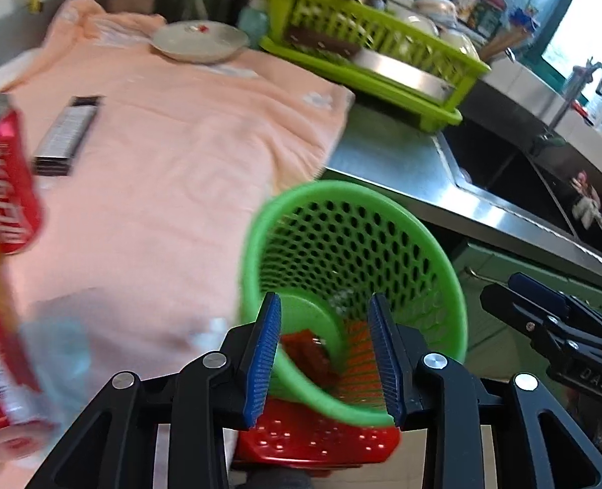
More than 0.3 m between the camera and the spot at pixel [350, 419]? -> no
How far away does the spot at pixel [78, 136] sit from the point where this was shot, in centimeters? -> 24.5
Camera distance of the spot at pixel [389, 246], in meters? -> 0.412
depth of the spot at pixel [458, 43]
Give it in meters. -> 0.397
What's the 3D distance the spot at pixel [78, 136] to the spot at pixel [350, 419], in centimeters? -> 36.4
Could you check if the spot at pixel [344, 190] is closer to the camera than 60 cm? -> yes
